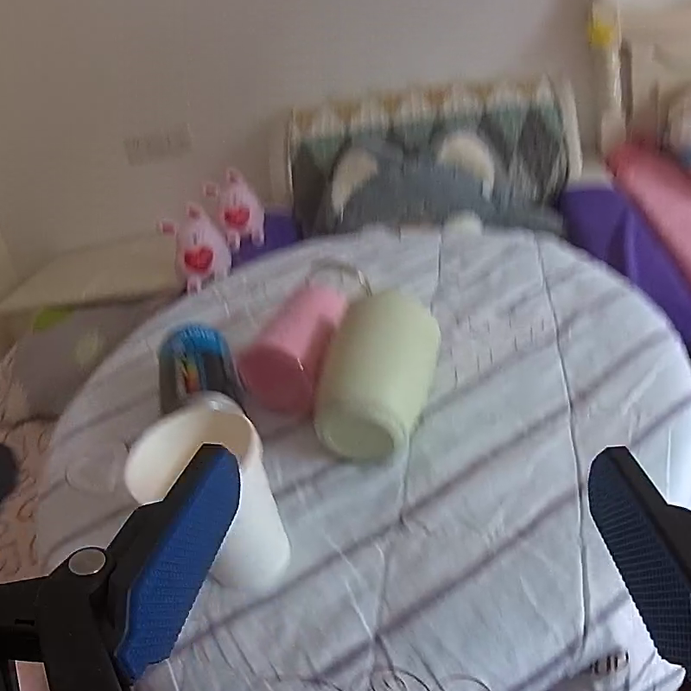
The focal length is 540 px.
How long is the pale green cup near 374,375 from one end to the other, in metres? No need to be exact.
0.12 metres
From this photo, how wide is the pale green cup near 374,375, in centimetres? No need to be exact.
7 centimetres
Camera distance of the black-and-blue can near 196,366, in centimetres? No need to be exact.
36 centimetres
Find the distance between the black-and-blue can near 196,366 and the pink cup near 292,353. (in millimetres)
72 millimetres
